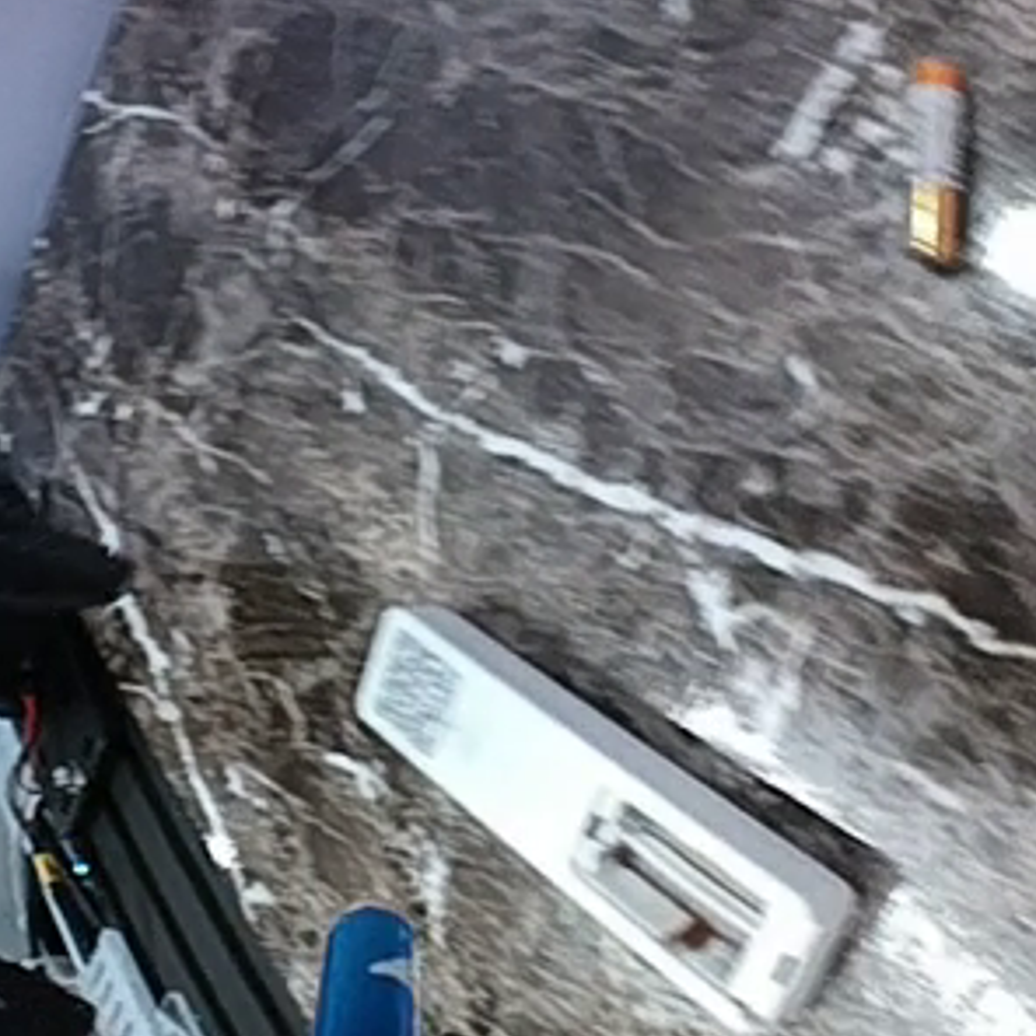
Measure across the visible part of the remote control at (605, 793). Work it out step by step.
Real size ≈ 4.0 cm
Opposite edges: (547, 879), (644, 738)
Size in the image = √((644 - 547)² + (879 - 738)²) = 171 px
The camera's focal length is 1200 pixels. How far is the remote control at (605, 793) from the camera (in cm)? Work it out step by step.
Distance = focal length × real size / size in the image = 1200 × 4.0 / 171 = 28.1 cm
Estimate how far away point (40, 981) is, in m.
0.180
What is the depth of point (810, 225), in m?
0.254
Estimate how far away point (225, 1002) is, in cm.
40.7
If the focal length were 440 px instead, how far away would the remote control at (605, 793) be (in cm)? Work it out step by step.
Distance = focal length × real size / size in the image = 440 × 4.0 / 171 = 10.3 cm
